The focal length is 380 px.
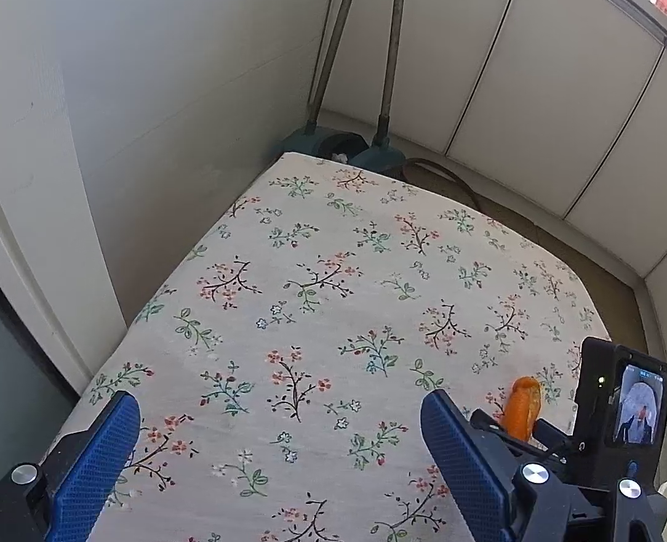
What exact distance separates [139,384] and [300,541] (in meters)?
0.160

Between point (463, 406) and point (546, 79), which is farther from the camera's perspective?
point (546, 79)

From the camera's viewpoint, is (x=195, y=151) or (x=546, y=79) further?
(x=546, y=79)

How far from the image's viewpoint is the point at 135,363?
24.9 cm

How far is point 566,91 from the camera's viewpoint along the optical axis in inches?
28.35

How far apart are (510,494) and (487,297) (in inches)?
13.44

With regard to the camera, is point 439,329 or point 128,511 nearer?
point 128,511

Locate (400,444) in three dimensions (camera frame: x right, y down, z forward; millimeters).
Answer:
(55, 131, 268)

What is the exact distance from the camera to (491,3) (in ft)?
2.120

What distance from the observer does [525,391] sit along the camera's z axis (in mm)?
312

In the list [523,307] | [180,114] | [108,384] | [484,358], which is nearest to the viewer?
[108,384]

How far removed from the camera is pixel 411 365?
31.5 cm

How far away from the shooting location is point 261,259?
0.347 metres

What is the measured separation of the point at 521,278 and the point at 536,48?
63.8cm

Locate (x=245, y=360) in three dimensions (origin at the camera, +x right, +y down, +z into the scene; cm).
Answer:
(-6.6, 6.8, 27.8)

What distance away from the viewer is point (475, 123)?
872 mm

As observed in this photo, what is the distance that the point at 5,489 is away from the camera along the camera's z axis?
0.047m

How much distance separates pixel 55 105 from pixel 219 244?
221 mm

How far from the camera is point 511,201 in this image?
3.291ft

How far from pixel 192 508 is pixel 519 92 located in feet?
3.249

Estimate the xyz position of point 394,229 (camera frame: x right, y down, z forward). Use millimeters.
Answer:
(67, -45, 411)

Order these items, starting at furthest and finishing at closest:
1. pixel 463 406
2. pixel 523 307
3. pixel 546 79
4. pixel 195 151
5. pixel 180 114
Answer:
pixel 546 79 → pixel 195 151 → pixel 180 114 → pixel 523 307 → pixel 463 406

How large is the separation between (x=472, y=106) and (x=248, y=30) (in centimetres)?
59.0
